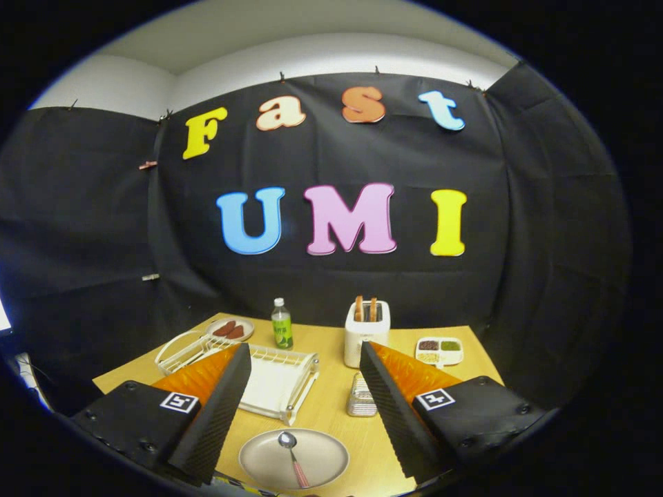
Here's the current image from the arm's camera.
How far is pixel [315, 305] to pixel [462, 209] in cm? 76.5 cm
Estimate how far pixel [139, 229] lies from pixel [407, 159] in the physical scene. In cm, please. 126.9 cm
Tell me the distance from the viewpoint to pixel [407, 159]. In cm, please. 80.0 cm
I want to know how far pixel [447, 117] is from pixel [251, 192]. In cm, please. 96.2 cm
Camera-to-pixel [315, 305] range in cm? 90.7 cm
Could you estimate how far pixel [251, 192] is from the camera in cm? 86.7 cm
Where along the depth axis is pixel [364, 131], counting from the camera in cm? 79.7 cm
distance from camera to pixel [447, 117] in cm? 74.5 cm
